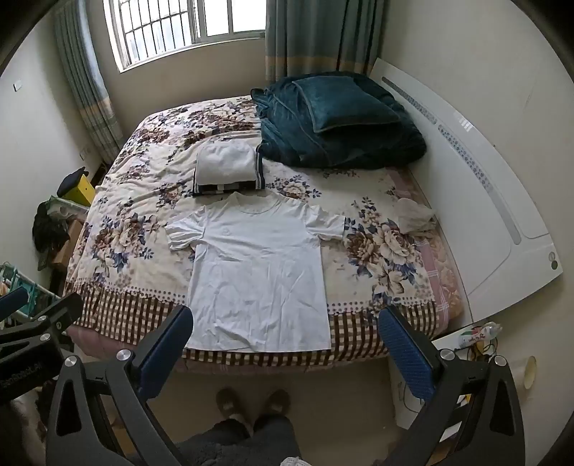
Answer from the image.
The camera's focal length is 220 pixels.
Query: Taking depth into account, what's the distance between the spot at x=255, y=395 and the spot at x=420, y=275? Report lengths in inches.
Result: About 29.5 inches.
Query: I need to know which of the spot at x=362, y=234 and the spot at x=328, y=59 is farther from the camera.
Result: The spot at x=328, y=59.
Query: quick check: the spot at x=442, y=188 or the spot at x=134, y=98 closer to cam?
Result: The spot at x=442, y=188.
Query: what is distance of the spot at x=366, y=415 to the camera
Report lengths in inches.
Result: About 26.0 inches.
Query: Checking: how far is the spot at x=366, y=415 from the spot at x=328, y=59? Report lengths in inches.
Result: About 82.8 inches.
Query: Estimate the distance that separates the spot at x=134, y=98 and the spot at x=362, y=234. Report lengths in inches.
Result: About 76.5 inches.
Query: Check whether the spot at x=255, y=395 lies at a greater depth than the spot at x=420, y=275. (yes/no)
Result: Yes.
